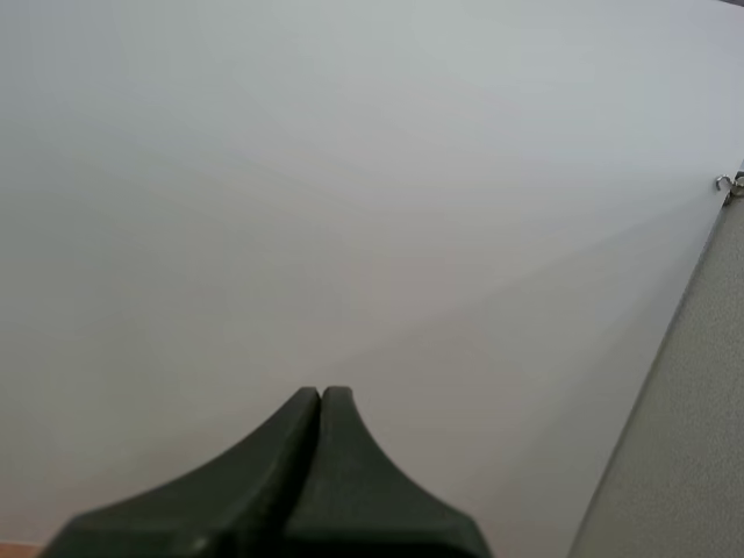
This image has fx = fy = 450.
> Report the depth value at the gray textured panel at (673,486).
496 mm.
